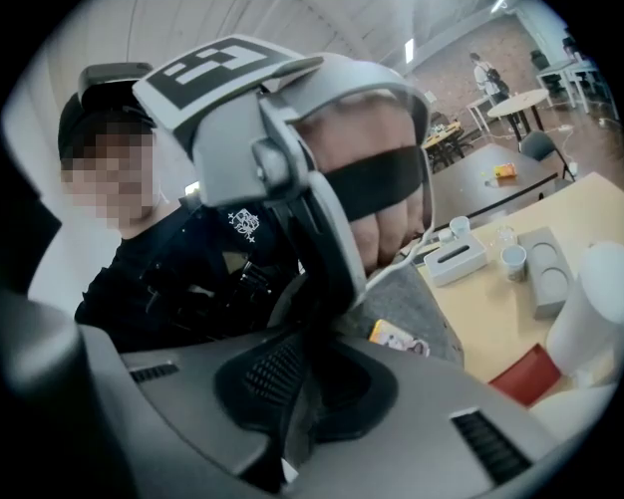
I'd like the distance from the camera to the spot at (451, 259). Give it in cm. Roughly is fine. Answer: It's about 42 centimeters away.
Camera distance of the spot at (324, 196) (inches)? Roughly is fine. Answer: I'd say 2 inches.
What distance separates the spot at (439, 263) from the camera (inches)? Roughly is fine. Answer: Its depth is about 17 inches.
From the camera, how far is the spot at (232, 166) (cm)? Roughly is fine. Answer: Roughly 5 centimeters from the viewpoint.
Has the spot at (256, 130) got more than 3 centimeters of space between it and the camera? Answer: Yes
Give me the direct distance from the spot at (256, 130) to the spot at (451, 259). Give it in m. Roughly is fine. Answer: Close to 0.63 meters.
